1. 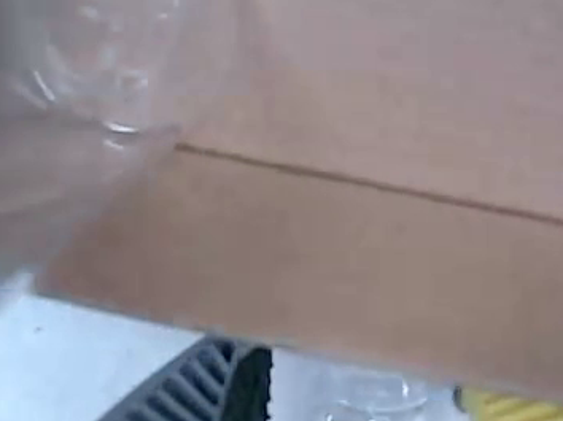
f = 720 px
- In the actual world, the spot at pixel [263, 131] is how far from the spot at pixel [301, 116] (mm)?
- 7 mm
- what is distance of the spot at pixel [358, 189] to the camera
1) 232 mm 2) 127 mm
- 2)
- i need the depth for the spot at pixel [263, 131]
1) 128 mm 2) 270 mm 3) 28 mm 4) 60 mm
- 1)
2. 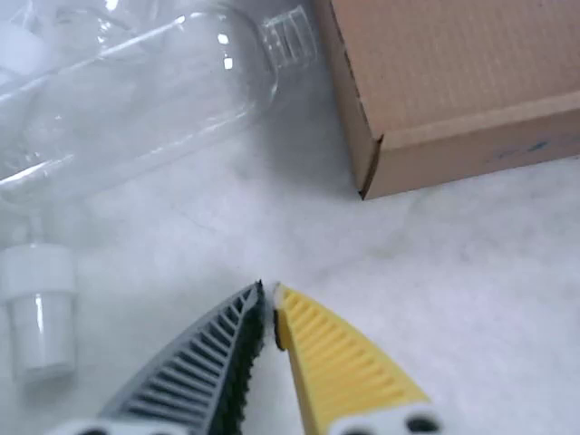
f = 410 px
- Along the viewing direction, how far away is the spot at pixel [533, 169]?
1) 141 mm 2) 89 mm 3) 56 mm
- 1)
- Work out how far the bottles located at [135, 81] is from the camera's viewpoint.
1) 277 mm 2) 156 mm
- 2)
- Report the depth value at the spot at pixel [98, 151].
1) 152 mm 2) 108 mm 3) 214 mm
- 1)
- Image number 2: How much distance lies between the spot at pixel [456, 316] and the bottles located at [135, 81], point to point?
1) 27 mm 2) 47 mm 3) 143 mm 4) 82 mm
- 3)
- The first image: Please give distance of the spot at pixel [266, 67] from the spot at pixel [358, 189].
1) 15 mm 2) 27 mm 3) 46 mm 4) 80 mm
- 2)
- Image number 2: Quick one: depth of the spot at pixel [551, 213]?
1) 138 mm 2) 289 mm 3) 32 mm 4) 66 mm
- 1)
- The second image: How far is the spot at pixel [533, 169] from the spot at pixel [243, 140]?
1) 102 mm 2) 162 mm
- 1)
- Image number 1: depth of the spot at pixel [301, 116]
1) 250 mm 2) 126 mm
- 2)
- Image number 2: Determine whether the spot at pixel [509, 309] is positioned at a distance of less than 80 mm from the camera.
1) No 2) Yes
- 1)
